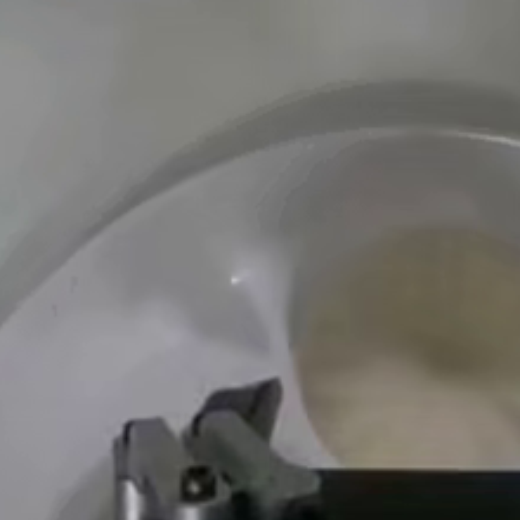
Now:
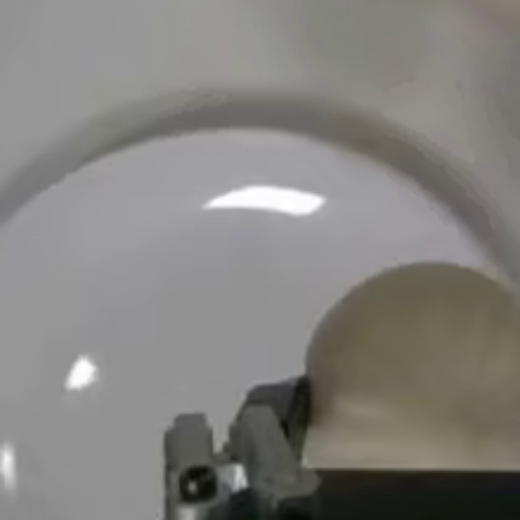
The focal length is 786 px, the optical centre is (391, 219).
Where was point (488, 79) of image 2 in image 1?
out of view
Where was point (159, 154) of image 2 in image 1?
[162, 221]
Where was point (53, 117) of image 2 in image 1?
out of view
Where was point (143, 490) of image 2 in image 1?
out of view
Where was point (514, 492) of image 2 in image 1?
on the gripper
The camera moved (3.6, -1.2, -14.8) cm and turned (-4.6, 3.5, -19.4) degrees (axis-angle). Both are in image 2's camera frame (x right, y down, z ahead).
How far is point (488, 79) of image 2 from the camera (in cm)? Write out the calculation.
Same point in image 1: out of view, so can't triangulate
Depth ≈ 43.1 cm
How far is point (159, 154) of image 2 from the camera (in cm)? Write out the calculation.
Same point in image 1: (162, 221)
Lens distortion: small
Without the rotation = (162, 221) rotated by (4.6, -3.5, 19.4) degrees = (131, 72)
Disparity in y = 72 − 154 = -82 px
Pixels from centre = 72 − 219 = -147 px
Depth = (focal length × move down − pixels from centre × move ahead) / disparity = (786 × (-1.2) − (-147) × (-14.8)) / (-82) = (-943.2 − 2175.6) / (-82) = -3118.8 / (-82) = 38.0 cm
